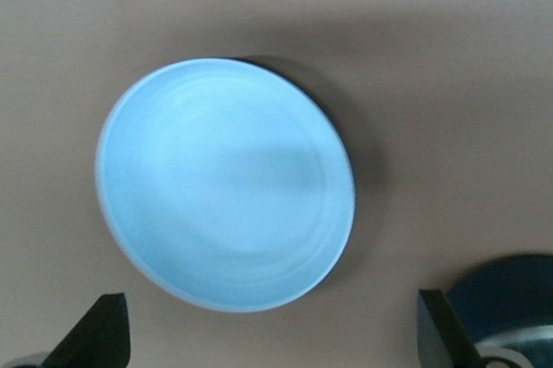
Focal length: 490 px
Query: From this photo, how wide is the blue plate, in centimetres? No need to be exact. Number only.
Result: 20
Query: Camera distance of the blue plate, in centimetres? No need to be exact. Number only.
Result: 39
